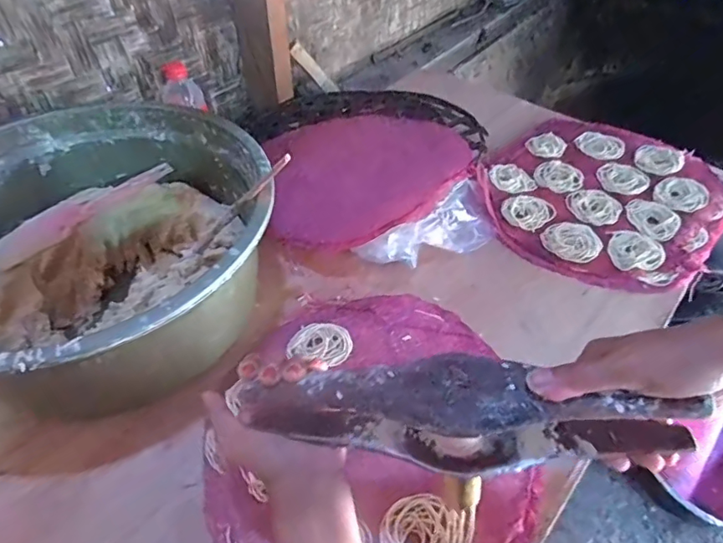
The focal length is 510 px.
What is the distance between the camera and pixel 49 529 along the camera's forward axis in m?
0.49

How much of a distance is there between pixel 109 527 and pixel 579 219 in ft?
2.25

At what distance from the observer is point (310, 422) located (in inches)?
15.97

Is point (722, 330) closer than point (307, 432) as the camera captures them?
Yes

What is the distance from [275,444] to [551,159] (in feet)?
2.19

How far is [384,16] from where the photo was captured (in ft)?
4.17

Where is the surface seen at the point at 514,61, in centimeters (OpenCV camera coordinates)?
(49.7, -68.1, 164.4)

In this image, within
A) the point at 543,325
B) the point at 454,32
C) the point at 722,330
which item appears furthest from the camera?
the point at 454,32

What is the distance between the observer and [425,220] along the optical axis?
0.67 meters

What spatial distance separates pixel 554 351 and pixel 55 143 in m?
0.70

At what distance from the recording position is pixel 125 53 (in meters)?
0.84

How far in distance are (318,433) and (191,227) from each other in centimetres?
41.3

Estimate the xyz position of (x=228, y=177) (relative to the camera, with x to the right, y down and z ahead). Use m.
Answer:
(-0.177, -0.125, 0.691)

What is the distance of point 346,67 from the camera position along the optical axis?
122.7cm

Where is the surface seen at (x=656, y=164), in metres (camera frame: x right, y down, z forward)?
(0.477, -0.173, 0.808)

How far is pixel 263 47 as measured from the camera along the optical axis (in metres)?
0.93

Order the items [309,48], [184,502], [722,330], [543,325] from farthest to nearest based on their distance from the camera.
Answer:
[309,48]
[543,325]
[184,502]
[722,330]

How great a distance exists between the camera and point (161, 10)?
84.4 centimetres

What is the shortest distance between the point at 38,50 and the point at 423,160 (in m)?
0.57

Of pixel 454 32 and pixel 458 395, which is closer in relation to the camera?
pixel 458 395

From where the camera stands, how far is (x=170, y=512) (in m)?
0.50

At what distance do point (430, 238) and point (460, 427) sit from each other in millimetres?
379

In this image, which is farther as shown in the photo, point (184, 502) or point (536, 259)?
point (536, 259)
